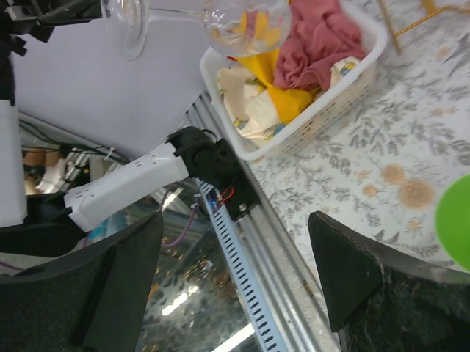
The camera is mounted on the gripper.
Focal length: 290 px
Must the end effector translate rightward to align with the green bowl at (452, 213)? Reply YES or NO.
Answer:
YES
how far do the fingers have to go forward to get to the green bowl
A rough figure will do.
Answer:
The fingertips would come level with the green bowl after a forward move of 4 centimetres.
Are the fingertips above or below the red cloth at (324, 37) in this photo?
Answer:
The fingertips appear below the red cloth at (324, 37) in the photo.
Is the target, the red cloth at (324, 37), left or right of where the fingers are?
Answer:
The lateral correction needed for the red cloth is to the right.
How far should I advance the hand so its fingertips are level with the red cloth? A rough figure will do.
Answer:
Along where the gripper points, the separation between its tips and the red cloth is 35 centimetres.
